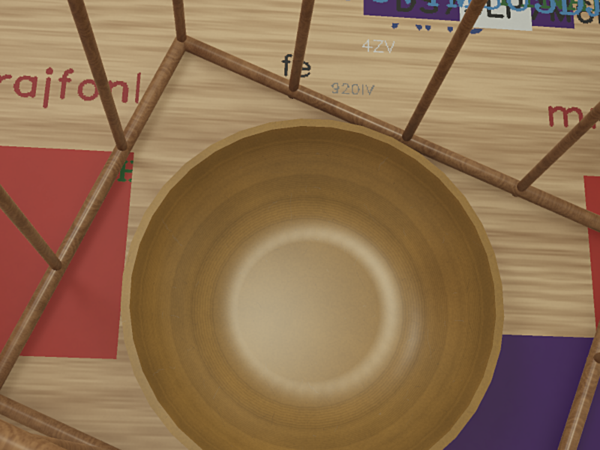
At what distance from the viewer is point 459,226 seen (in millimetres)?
312

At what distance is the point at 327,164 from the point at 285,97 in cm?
4.2

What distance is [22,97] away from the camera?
338 millimetres

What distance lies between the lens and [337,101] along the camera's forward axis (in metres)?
0.34

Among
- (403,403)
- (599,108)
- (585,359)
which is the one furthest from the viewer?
(585,359)

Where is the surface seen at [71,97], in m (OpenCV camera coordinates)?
(-0.093, -0.052, 0.340)

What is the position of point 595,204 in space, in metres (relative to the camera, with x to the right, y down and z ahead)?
(0.123, -0.009, 0.346)

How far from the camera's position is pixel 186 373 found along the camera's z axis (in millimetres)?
299

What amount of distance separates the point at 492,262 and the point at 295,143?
8.6 cm

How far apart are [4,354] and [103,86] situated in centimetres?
10.6

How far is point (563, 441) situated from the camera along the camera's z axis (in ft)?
1.02

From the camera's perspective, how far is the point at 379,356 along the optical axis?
0.32 m

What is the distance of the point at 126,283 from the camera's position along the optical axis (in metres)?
0.29

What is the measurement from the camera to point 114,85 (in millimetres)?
343

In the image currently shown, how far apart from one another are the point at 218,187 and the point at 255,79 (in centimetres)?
5.5

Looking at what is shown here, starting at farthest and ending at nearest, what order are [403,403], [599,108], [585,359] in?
[585,359]
[403,403]
[599,108]

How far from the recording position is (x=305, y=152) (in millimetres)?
321

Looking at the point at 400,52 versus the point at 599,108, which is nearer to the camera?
the point at 599,108

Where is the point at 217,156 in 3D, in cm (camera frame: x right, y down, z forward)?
(-3.1, -2.5, 30.8)

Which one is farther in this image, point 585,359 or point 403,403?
point 585,359

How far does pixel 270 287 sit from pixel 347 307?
0.03 metres

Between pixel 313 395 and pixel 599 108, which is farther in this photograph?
pixel 313 395

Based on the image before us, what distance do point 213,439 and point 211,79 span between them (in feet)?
0.48
